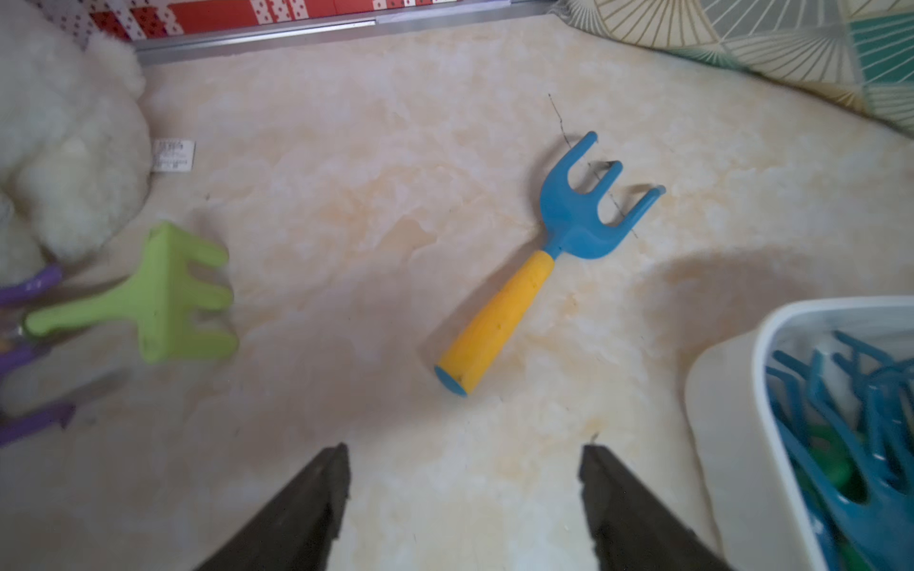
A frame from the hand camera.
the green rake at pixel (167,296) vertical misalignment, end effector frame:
up: 0.5 cm
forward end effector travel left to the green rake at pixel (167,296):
8.7 cm
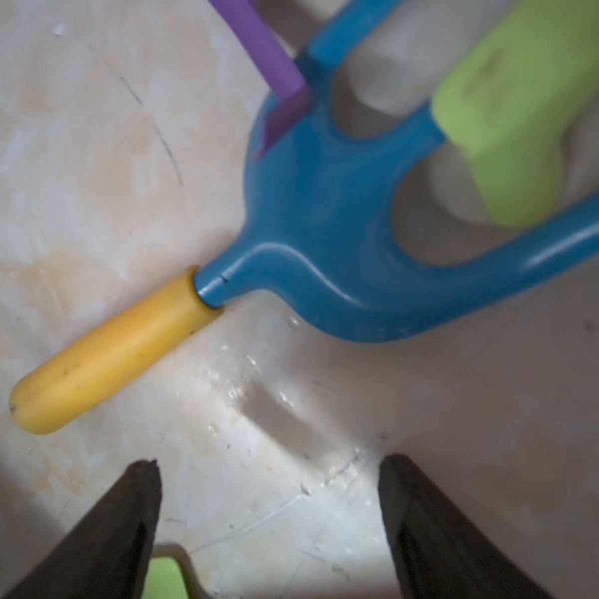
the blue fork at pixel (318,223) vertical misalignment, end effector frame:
up: 6.5 cm
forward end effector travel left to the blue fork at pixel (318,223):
2.1 cm
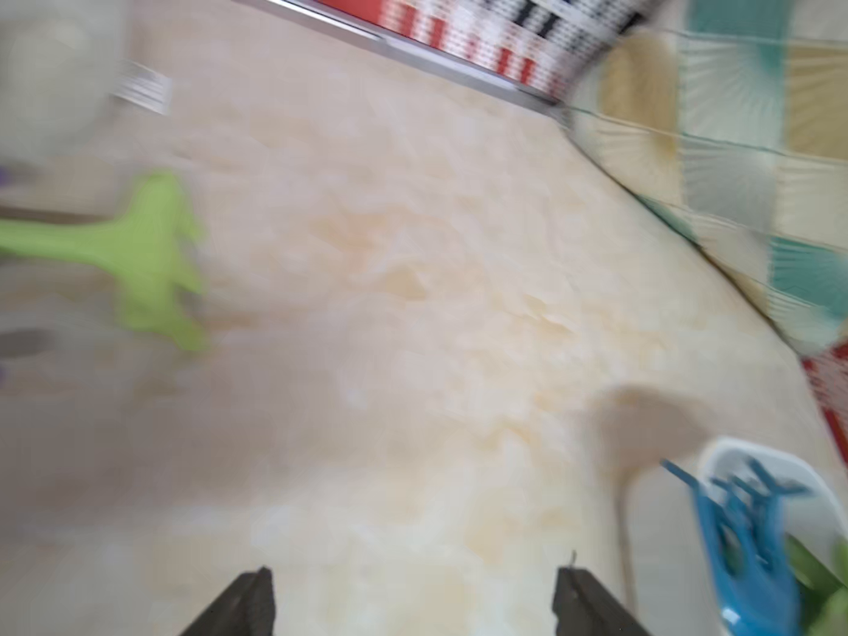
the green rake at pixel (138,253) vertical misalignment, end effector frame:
up: 4.8 cm
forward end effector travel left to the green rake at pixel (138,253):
11.0 cm
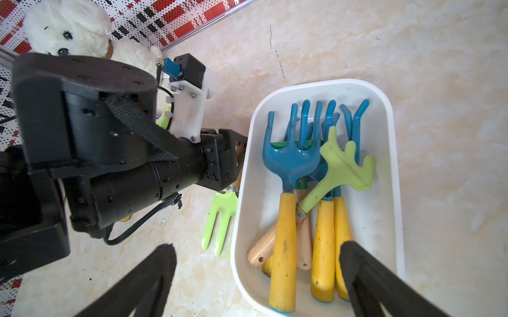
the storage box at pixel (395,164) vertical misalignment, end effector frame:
up: 0.6 cm
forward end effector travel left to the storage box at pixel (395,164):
8.6 cm
